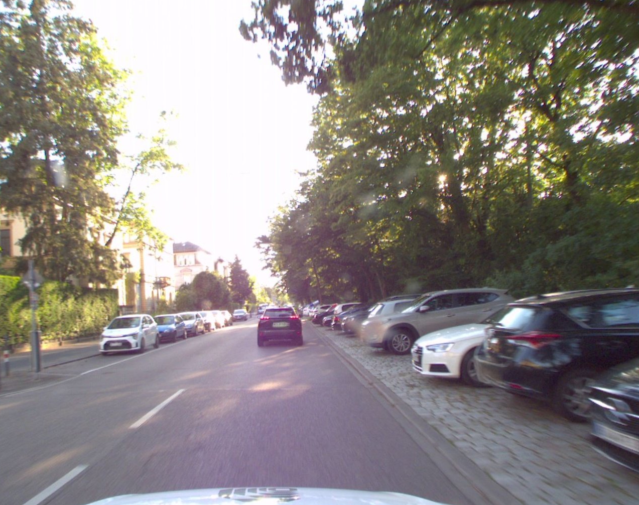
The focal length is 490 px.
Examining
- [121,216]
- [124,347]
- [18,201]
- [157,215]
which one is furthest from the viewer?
[157,215]

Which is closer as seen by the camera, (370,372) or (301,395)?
(301,395)

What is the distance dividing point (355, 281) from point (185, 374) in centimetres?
3707

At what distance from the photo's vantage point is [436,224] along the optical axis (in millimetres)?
23133

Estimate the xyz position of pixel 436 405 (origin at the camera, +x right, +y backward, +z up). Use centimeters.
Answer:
(162, -712, -220)

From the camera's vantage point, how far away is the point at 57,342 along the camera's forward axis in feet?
73.2

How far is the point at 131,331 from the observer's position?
1727 centimetres

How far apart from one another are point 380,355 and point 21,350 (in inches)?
609

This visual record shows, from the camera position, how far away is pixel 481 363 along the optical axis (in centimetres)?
694

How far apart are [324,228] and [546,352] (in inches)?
1264

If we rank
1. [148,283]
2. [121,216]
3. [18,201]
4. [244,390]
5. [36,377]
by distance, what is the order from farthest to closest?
[148,283]
[121,216]
[18,201]
[36,377]
[244,390]

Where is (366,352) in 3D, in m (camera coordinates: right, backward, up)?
(1.32, -14.77, -3.00)

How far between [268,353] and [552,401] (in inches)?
432

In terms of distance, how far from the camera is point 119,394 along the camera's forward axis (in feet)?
27.8

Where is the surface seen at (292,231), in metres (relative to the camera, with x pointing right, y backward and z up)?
(-2.50, -39.76, 1.60)

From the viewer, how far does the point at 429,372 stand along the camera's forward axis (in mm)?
8592

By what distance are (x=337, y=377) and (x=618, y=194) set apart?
635 inches

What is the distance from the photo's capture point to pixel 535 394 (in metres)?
5.91

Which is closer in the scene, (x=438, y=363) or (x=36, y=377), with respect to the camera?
(x=438, y=363)

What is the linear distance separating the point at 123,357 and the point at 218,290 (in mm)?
45905

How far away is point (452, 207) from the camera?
71.9ft

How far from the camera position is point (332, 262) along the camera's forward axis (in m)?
49.2
